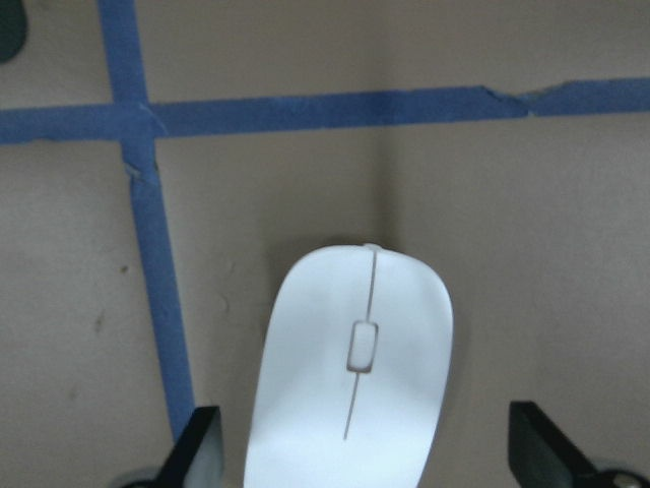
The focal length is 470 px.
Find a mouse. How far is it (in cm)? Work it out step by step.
Pixel: (350, 376)
Edge pixels: (261, 358), (445, 390)
Apparent size = √((445 − 261)² + (390 − 358)²) = 187 px
Physical size ≈ 5.9 cm
Depth = focal length × physical size / apparent size = 470 × 5.9 / 187 = 14.8 cm
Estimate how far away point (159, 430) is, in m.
0.17
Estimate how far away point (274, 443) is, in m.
0.15
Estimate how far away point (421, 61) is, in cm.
13.3
